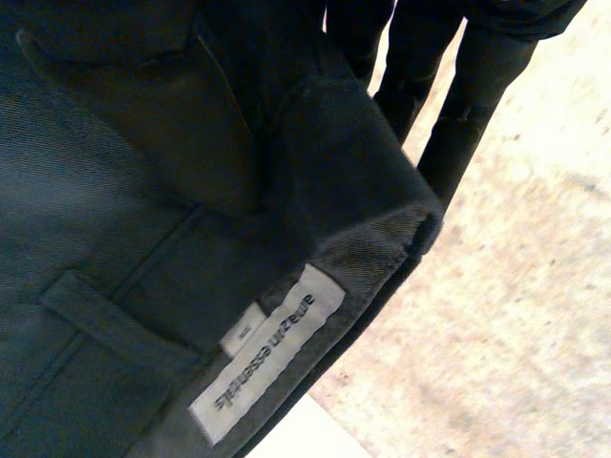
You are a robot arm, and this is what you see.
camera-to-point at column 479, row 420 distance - 59.3 centimetres
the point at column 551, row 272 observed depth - 55.7 centimetres
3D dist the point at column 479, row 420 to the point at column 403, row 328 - 18.0 centimetres
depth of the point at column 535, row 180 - 56.4 centimetres
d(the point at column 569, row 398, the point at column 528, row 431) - 8.0 centimetres
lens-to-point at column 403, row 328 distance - 64.4 centimetres
